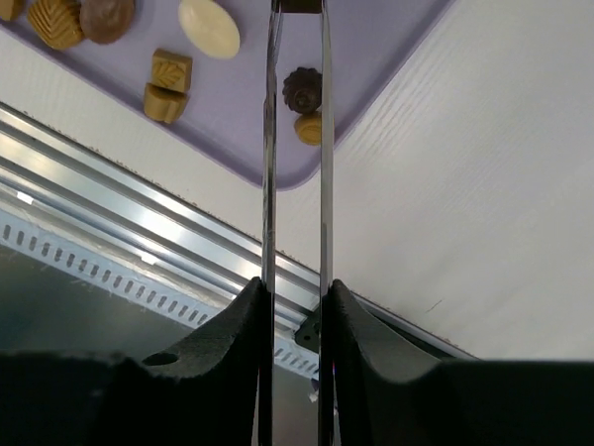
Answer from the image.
Where's the tray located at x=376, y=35 relative to the claw, left or right?
a: left b: right
b: right
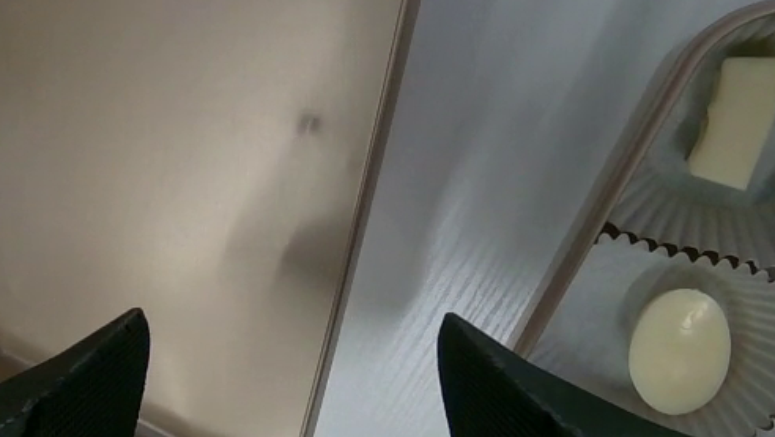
Where's the tray located at x=123, y=108 relative to the claw, left or right?
a: right b: left
b: left
